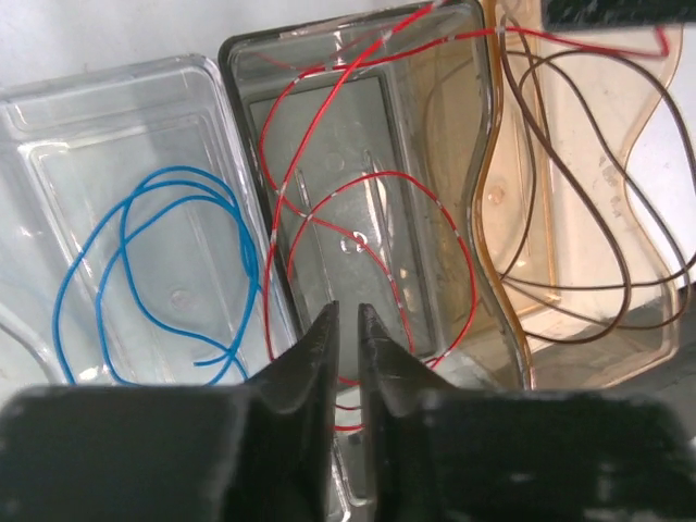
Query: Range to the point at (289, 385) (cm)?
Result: It's 8.1 centimetres away.
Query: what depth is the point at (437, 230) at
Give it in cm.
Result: Roughly 20.7 centimetres from the viewpoint.
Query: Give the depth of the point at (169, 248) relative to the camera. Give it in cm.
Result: The depth is 17.3 centimetres.
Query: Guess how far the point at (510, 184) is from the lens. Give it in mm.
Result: The point at (510, 184) sits about 219 millimetres away.
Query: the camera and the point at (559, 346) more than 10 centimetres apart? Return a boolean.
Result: true
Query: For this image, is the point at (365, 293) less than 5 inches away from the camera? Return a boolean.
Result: false
